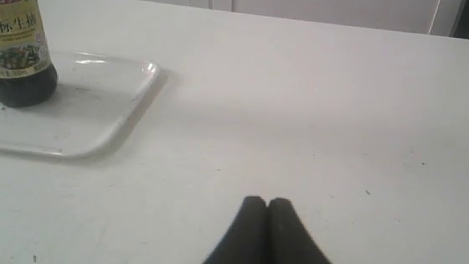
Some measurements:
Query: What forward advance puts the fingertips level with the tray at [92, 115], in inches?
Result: 12 inches
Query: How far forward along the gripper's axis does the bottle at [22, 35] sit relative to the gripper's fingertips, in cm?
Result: 30 centimeters
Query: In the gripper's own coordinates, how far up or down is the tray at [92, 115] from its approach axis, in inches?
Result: Down 3 inches
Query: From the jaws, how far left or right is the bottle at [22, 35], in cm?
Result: Left 23 centimeters
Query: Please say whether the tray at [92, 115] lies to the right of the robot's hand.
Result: No
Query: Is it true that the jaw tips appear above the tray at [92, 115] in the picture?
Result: No
